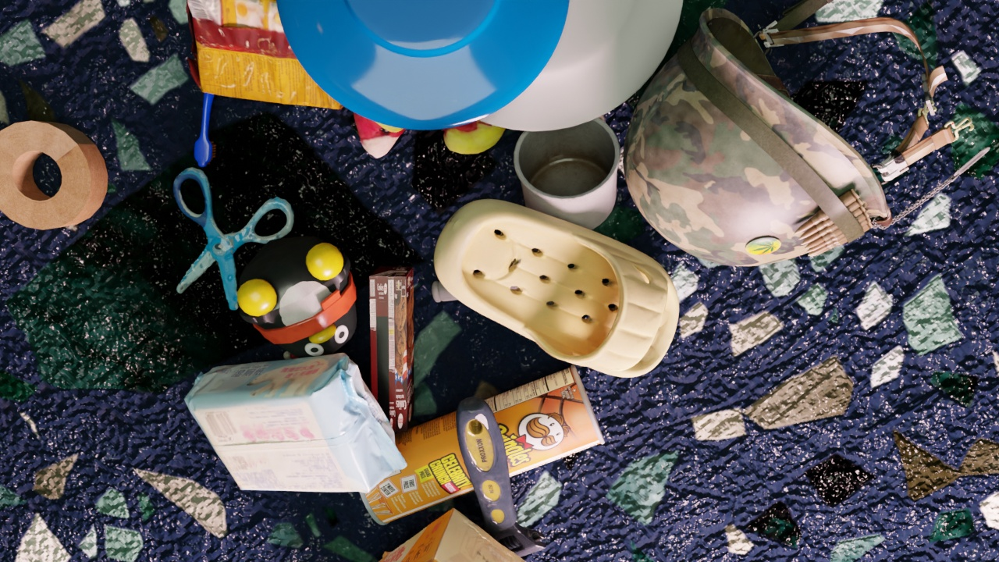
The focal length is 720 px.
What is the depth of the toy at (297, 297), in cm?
62.3
